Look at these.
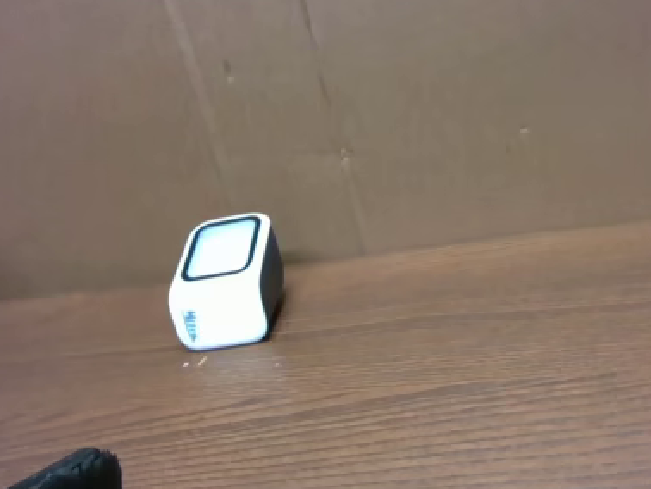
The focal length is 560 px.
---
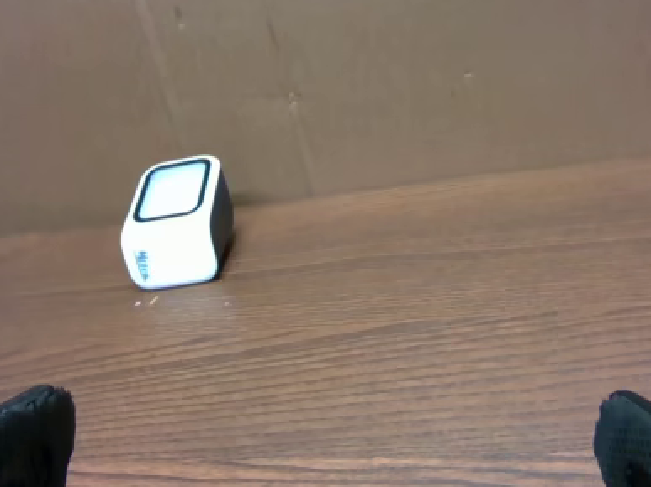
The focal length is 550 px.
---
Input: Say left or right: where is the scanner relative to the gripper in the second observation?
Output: left
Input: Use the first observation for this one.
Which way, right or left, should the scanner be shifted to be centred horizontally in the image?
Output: right
